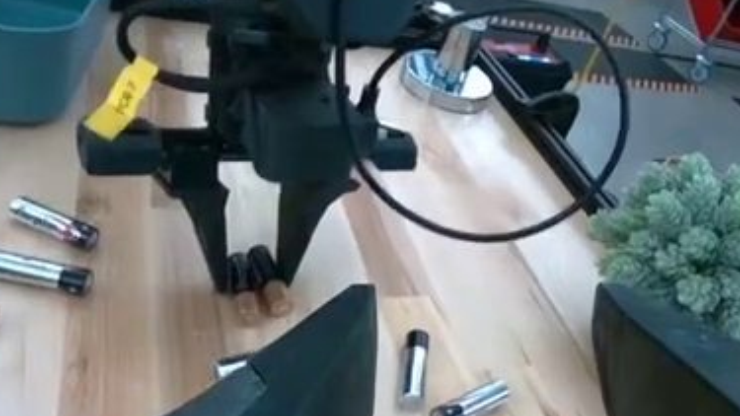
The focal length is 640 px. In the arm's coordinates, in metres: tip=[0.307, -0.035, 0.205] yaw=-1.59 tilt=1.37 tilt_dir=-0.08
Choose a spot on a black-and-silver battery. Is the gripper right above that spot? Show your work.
Black-and-silver battery: pixel (20, 269)
Going straight down, the gripper lands: below the image
Error right in the image ≈ -0.175 m
Error up in the image ≈ 0.178 m
Image right, in the arm's axes = (cos(yaw), sin(yaw)) = (cos(-1.59), sin(-1.59)) = (-0.019, -1.000)
Image up, in the arm's axes = (-sin(yaw), cos(yaw)) = (1.000, -0.019)
Move = error right · image right + error up · image up = -0.175 · (-0.019, -1.000) + 0.178 · (1.000, -0.019) = (0.181, 0.172) m
Target = tip + move = (0.307, -0.035) + (0.181, 0.172) = (0.488, 0.137) m
Distance to move = √(0.181² + 0.172²) = 0.250 m
Lined up (within 0.02 m)? 0.250 ≥ 0.02, so no
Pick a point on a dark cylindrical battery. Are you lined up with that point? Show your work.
Dark cylindrical battery: pixel (46, 219)
Going straight down, the gripper lands: below the image
Error right in the image ≈ -0.180 m
Error up in the image ≈ 0.217 m
Image right, in the arm's axes = (cos(yaw), sin(yaw)) = (cos(-1.59), sin(-1.59)) = (-0.019, -1.000)
Image up, in the arm's axes = (-sin(yaw), cos(yaw)) = (1.000, -0.019)
Move = error right · image right + error up · image up = -0.180 · (-0.019, -1.000) + 0.217 · (1.000, -0.019) = (0.220, 0.176) m
Target = tip + move = (0.307, -0.035) + (0.220, 0.176) = (0.527, 0.141) m
Distance to move = √(0.220² + 0.176²) = 0.282 m
Lined up (within 0.02 m)? 0.282 ≥ 0.02, so no
